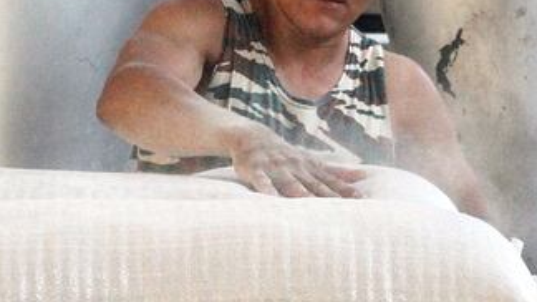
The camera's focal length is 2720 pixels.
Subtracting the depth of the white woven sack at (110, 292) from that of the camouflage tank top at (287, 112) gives 0.77 meters.
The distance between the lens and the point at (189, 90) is 3.61 meters.
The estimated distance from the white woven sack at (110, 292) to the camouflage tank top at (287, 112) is 0.86 meters.
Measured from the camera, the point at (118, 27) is 3.63 meters away.
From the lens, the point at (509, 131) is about 3.56 meters away.
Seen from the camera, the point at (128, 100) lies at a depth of 3.62 meters.
